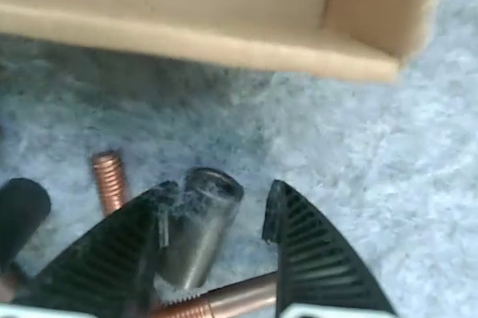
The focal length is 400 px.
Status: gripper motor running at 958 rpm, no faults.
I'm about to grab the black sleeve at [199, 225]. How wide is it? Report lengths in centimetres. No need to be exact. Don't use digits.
two centimetres
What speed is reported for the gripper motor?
The gripper motor is reported at 958 rpm.
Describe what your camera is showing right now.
My two black ridged fingers are over a mottled blue-grey surface, with a grey metal cylinder between them. Copper-coloured threaded pieces and a dark cylindrical piece lie nearby. Part of a cardboard box is at the top of the view.
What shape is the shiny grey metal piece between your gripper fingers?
A hollow-ended cylinder
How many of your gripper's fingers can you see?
I can see two gripper fingers.
